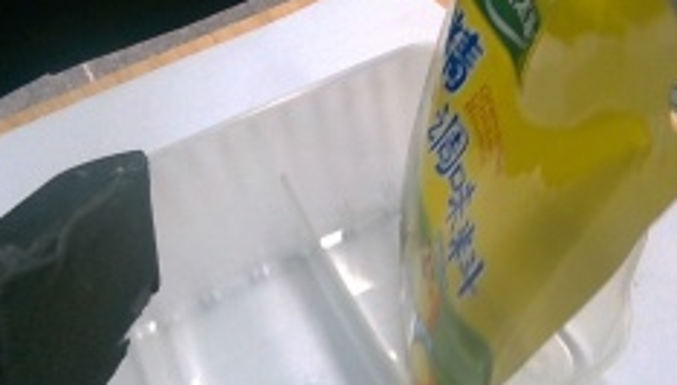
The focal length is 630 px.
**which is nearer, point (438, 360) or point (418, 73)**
point (438, 360)

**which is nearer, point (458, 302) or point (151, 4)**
point (458, 302)

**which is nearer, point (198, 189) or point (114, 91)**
point (198, 189)

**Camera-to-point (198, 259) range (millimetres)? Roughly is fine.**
295

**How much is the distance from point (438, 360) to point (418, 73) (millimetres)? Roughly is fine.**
136

